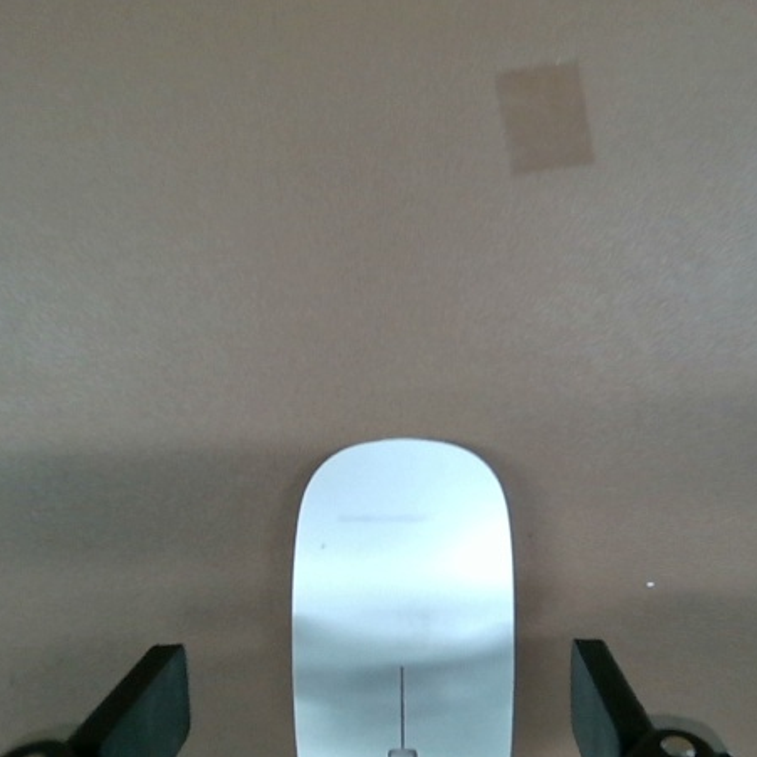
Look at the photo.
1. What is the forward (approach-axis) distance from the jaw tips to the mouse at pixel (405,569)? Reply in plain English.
The approach depth from the fingertips to the mouse at pixel (405,569) is about 1.0 cm.
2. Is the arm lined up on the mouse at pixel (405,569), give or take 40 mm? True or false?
true
